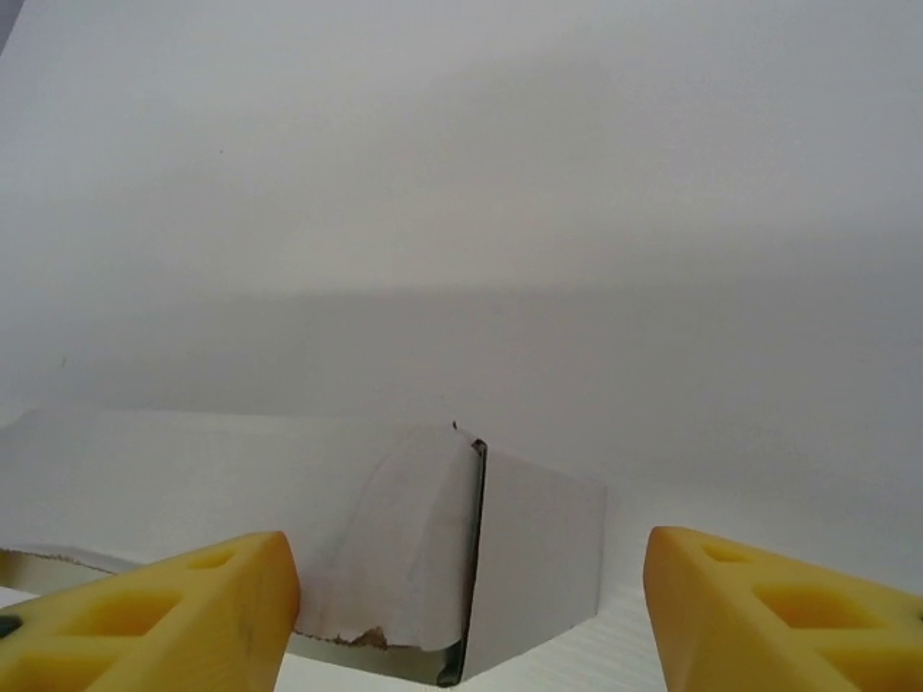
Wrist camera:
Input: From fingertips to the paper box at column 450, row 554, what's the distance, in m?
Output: 0.004 m
